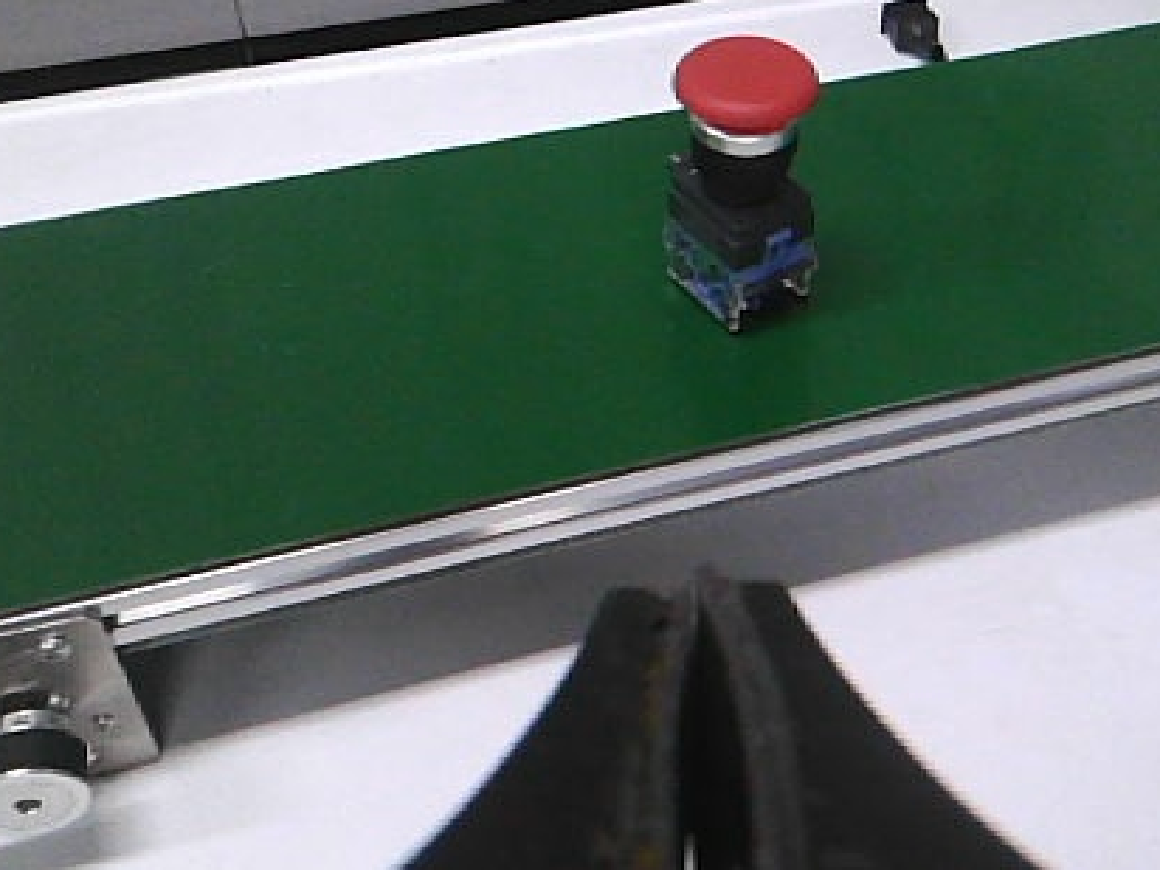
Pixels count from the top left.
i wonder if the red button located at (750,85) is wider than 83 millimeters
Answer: no
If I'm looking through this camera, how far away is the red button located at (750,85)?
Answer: 13.5 inches
